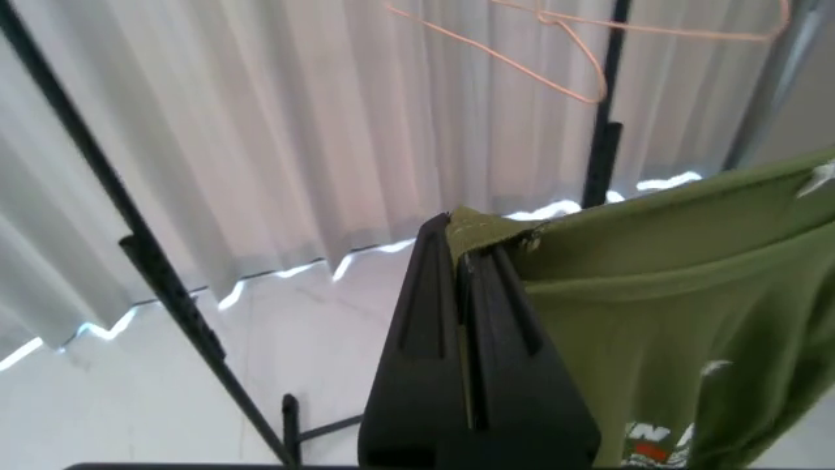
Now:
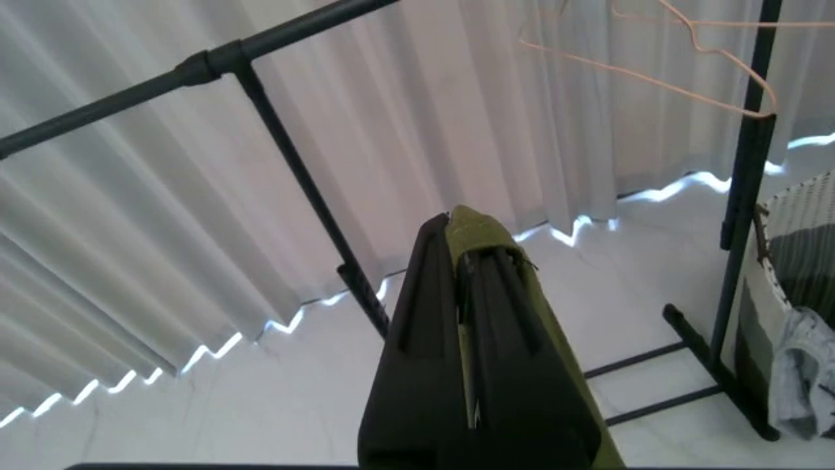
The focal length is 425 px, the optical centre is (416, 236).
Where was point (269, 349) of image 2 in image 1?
[79, 359]
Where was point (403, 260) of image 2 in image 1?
[264, 262]
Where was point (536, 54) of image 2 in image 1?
[419, 53]
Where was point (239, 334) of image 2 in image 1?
[38, 339]
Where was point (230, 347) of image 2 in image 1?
[22, 356]
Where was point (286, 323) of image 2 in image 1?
[108, 326]
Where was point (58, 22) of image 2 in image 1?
out of view
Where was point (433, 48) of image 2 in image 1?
[309, 25]
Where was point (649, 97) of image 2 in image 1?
[525, 118]
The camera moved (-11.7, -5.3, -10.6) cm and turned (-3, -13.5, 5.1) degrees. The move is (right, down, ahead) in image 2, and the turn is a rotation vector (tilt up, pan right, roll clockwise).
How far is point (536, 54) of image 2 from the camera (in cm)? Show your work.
In image 1: (419, 53)
Lens distortion: small
Without the rotation = (419, 53) rotated by (3, 13.5, -5.1) degrees = (504, 17)
Parallax in y = 17 - 54 = -37 px
Pixels from centre = 17 - 236 = -219 px
Depth = (focal length · move down - pixels from centre · move ahead) / parallax = (425 · (-5.3) - (-219) · (-10.6)) / (-37) = (-2252.5 - 2321.4) / (-37) = -4573.9 / (-37) = 123.6 cm
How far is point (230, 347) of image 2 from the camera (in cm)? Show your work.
In image 1: (22, 356)
Lens distortion: small
Without the rotation = (22, 356) rotated by (3, 13.5, -5.1) degrees = (189, 340)
Parallax in x = 189 - 230 = -41 px
Pixels from centre = 189 - 416 = -227 px
Depth = (focal length · move right - pixels from centre · move ahead) / parallax = (425 · (-11.7) - (-227) · (-10.6)) / (-41) = (-4972.5 - 2406.2) / (-41) = -7378.7 / (-41) = 180.0 cm
